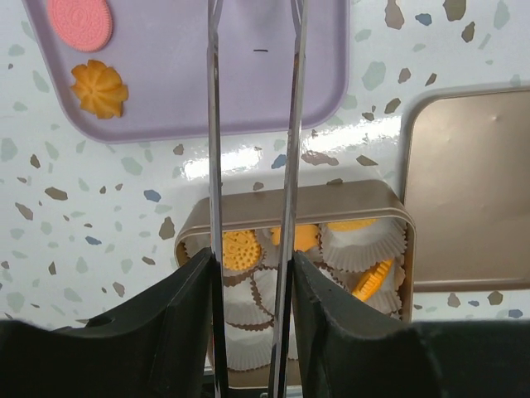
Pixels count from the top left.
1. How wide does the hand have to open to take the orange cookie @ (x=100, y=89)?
3.5 cm
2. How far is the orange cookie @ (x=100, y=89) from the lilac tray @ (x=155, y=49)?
5.1 cm
